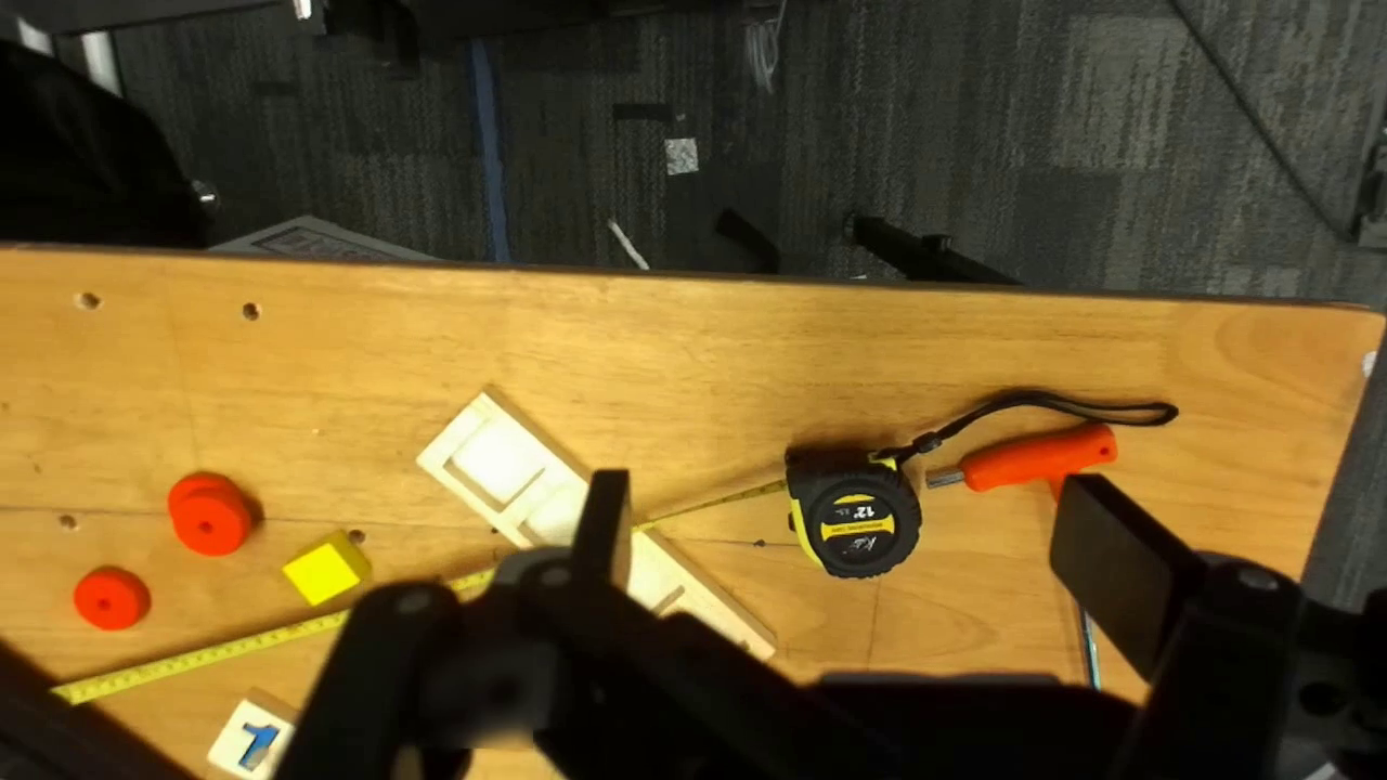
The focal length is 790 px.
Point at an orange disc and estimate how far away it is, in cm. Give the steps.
Location: (113, 594)
Endpoints: (88, 575), (135, 622)
Span in pixels = sqrt((135 - 88)^2 + (622 - 575)^2) = 66 px
Actual span: about 3.6 cm
Depth = focal length * actual span / span in pixels = 790 * 3.6 / 66 = 43.1 cm
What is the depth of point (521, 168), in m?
1.256
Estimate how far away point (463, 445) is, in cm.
41.1
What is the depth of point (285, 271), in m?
0.390
